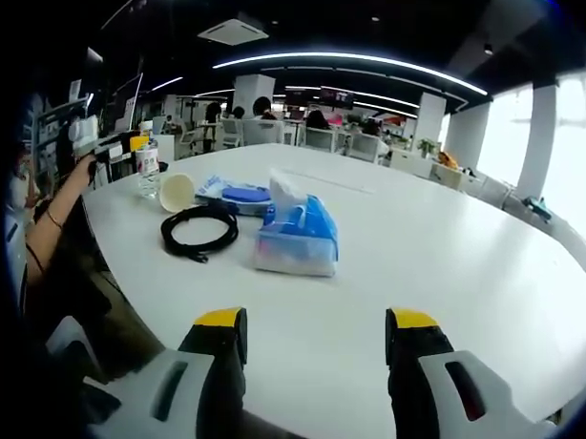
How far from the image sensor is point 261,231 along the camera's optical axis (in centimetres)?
24.0

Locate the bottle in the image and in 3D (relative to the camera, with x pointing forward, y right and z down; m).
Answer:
(148, 171), at (0.357, -0.325, -0.107)

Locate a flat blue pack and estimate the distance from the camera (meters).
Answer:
[239,194], 0.400 meters

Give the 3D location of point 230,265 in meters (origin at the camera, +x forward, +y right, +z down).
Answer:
(0.246, -0.081, 0.059)

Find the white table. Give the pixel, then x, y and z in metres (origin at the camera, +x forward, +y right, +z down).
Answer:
(437, 245), at (0.335, 0.295, 0.054)

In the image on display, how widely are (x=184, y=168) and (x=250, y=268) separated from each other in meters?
0.563

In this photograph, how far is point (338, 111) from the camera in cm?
353.1

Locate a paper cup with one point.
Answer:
[177, 191]

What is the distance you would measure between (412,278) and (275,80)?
20.258 feet

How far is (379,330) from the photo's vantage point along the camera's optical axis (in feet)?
0.571

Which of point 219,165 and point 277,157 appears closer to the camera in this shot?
point 219,165

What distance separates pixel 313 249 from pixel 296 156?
78.1 cm

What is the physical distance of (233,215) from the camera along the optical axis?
337mm

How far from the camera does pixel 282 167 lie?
2.374ft

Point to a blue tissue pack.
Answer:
(299, 238)

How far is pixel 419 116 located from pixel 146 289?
6143 millimetres

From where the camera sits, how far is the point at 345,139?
292.2cm

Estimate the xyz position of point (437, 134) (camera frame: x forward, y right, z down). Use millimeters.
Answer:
(4123, 3893, -2391)

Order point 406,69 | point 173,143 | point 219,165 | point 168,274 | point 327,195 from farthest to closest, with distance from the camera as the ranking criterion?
point 406,69, point 173,143, point 219,165, point 327,195, point 168,274

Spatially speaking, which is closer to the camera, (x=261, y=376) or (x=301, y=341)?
(x=261, y=376)

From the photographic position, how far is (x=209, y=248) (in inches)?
10.12

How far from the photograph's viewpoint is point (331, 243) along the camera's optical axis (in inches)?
9.15

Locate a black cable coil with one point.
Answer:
[198, 232]
